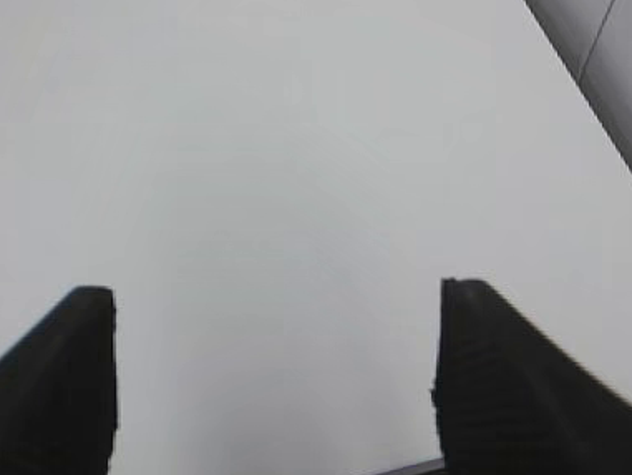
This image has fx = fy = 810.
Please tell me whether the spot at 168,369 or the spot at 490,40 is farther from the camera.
the spot at 490,40

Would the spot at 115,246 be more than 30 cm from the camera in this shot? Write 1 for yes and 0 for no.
1

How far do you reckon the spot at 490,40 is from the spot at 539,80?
3.9 cm

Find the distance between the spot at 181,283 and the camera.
38.0 cm

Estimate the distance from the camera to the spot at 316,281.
38.3 cm

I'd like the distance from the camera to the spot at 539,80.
45.7 cm

